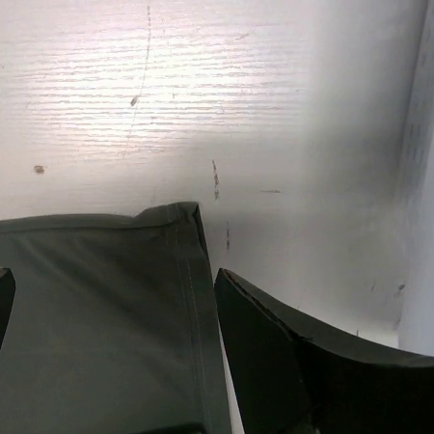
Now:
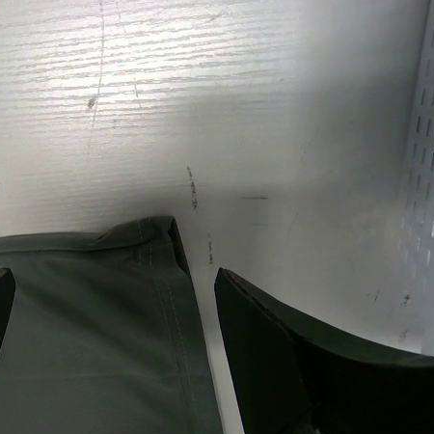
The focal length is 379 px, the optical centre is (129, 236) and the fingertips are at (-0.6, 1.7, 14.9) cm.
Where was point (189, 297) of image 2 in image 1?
[206, 277]
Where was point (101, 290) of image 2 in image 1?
[129, 267]
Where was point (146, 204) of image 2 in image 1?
[174, 191]
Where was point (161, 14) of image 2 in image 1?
[199, 31]
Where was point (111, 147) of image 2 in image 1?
[147, 140]
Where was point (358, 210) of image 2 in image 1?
[359, 206]
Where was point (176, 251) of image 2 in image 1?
[199, 232]
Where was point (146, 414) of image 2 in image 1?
[160, 389]
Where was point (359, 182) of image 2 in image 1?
[360, 181]
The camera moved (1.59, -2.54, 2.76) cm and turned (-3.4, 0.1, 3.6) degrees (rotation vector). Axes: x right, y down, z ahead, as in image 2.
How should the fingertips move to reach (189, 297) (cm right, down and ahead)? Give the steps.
Same point in image 1: (206, 277)
Lens distortion: small
Without the rotation = (206, 277) rotated by (3.4, -0.1, -3.6) degrees = (207, 250)
Disparity in y = 250 - 297 = -47 px
Pixels from centre = 250 - 236 = 14 px
Depth = (focal length * move down - pixels from centre * move ahead) / disparity = (379 * (-2.54) - 14 * 2.76) / (-47) = (-962.66 - 38.64) / (-47) = -1001.3 / (-47) = 21.3 cm
Right of the camera = (x - centre x) * depth / focal length = (189 - 129) * 21.3 / 379 = 3.4 cm
Down from the camera = (y - centre y) * depth / focal length = (297 - 236) * 21.3 / 379 = 3.4 cm
Offset = (right, down, depth) - fingertips = (3.4, 3.4, 21.3) - (-0.6, 1.7, 14.9) = (4.0, 1.7, 6.4) cm
Between the fingers? no
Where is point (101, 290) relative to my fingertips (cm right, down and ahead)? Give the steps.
Same point in image 1: (129, 267)
Lens distortion: small
Without the rotation = (129, 267) rotated by (3.4, -0.1, -3.6) degrees = (130, 244)
Disparity in y = 244 - 290 = -46 px
Pixels from centre = 244 - 236 = 8 px
Depth = (focal length * move down - pixels from centre * move ahead) / disparity = (379 * (-2.54) - 8 * 2.76) / (-46) = (-962.66 - 22.08) / (-46) = -984.74 / (-46) = 21.4 cm
Right of the camera = (x - centre x) * depth / focal length = (101 - 129) * 21.4 / 379 = -1.6 cm
Down from the camera = (y - centre y) * depth / focal length = (290 - 236) * 21.4 / 379 = 3.0 cm
Offset = (right, down, depth) - fingertips = (-1.6, 3.0, 21.4) - (-0.6, 1.7, 14.9) = (-1.0, 1.3, 6.5) cm
Between the fingers? no
